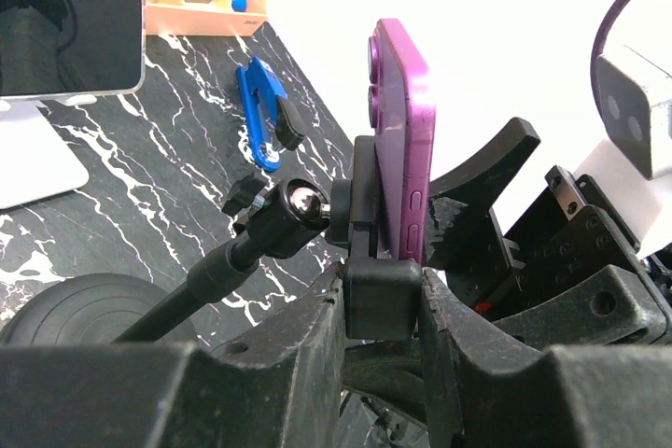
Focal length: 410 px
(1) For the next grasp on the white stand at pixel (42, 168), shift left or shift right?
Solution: Going by the photo, left.
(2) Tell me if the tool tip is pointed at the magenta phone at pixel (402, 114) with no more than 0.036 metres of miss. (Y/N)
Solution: N.
